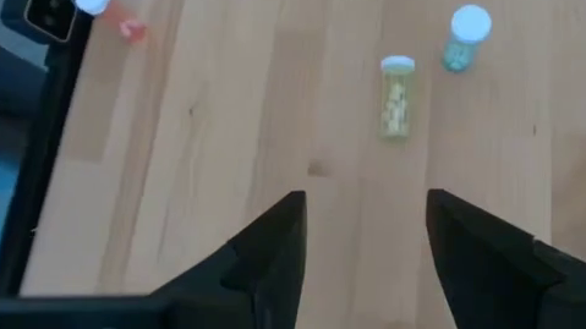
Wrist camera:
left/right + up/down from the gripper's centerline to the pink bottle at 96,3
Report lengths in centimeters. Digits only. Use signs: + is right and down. -21, -5
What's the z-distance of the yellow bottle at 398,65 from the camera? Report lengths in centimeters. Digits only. 31
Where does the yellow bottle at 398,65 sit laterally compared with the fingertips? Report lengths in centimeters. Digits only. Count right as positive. 4
